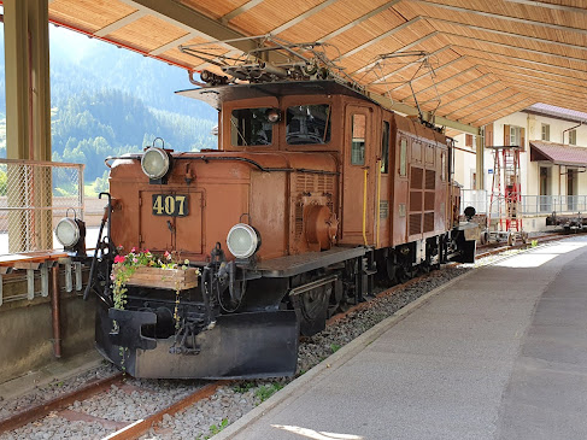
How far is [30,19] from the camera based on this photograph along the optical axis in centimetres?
781

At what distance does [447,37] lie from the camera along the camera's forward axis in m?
14.7

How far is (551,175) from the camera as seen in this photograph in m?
34.8

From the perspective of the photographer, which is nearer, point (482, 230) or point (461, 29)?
point (461, 29)

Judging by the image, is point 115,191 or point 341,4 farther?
point 341,4

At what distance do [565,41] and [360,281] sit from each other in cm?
731

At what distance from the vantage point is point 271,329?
5437mm

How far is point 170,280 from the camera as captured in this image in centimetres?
524

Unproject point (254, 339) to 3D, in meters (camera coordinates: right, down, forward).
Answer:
(-0.36, 1.12, 5.43)

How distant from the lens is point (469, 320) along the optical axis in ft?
26.2

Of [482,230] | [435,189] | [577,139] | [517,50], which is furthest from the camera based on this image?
[577,139]

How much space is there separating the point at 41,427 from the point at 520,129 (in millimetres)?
31562

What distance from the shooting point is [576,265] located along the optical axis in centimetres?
1434

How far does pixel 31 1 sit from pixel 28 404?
17.6 ft

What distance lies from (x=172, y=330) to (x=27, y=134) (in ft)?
13.1

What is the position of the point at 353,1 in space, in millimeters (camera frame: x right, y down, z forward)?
(1204, -4356, 11599)

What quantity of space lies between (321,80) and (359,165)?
124 cm

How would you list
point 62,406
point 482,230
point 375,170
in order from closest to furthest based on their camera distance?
point 62,406, point 375,170, point 482,230

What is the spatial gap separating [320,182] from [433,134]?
5036mm

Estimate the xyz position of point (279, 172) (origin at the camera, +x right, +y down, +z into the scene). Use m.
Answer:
(-0.15, -0.48, 5.98)

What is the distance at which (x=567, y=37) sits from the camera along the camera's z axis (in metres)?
11.4

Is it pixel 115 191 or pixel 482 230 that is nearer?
pixel 115 191

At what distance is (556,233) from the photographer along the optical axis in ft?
102
